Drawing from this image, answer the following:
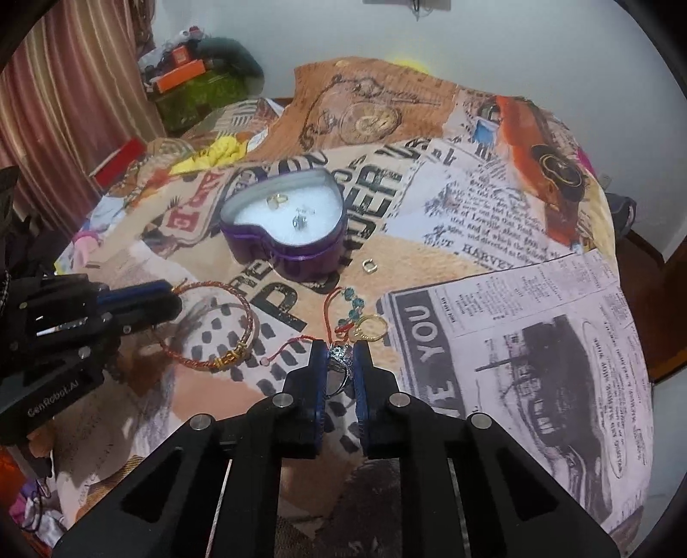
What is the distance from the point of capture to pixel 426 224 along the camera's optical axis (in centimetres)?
21.5

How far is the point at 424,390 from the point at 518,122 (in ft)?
2.179

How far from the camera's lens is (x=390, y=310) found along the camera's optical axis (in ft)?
0.559

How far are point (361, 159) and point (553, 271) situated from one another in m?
0.227

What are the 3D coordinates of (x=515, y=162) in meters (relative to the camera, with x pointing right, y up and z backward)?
(0.353, 0.236, -0.389)

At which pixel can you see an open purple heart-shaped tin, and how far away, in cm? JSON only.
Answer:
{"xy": [286, 223], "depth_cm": 19.1}

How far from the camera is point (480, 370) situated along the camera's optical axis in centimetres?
13.5

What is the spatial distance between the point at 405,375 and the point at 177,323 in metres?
0.154

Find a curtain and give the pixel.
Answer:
(73,86)

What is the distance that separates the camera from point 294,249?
0.164 metres

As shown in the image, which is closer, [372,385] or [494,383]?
[372,385]

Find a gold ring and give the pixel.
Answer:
(277, 201)

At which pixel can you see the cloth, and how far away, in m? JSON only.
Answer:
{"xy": [494, 215], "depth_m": 0.209}

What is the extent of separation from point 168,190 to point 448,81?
750 mm

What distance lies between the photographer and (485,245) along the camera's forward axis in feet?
0.643

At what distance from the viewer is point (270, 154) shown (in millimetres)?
503

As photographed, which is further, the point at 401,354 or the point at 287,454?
the point at 401,354

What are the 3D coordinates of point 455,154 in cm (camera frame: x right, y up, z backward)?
(16.2, 17.4, -30.1)

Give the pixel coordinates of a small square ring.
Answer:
(370,266)

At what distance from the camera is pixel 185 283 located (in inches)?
7.67

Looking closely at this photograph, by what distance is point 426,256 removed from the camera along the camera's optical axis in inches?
7.65

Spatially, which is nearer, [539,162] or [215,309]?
[215,309]

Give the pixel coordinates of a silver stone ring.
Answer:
[339, 363]
